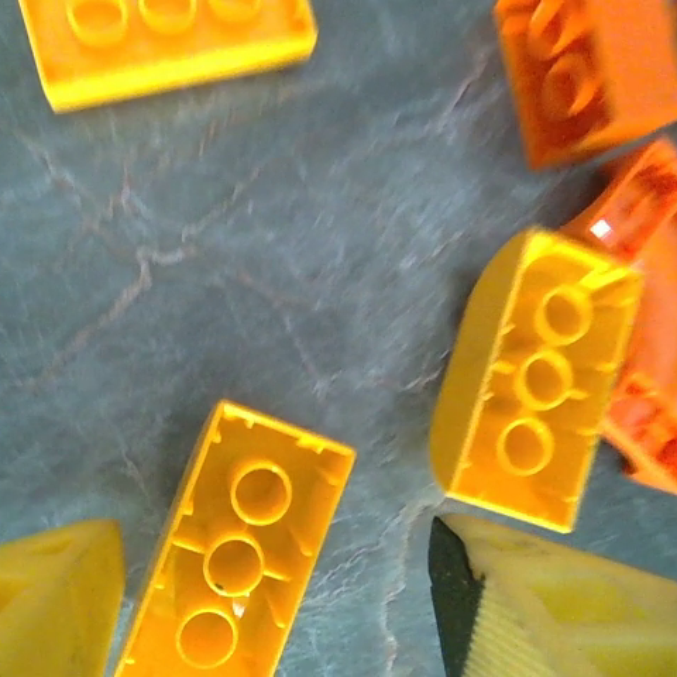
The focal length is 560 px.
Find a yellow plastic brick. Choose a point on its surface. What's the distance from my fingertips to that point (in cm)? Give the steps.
Where the fingertips would meet: pixel (272, 545), depth ≈ 9.4 cm
Yellow plastic brick: pixel (264, 480), depth ≈ 12.0 cm
Forward = object depth - fingertip depth = 12.0 - 9.4 = 2.6 cm
Right of the fingertips ≈ -0.1 cm
Down from the fingertips ≈ -0.4 cm
Distance = sqrt(forward^2 + right^2 + down^2) = sqrt(2.6^2 + (-0.1)^2 + (-0.4)^2) = 2.6 cm
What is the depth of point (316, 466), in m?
0.122
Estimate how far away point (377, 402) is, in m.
0.144
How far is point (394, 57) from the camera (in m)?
0.146
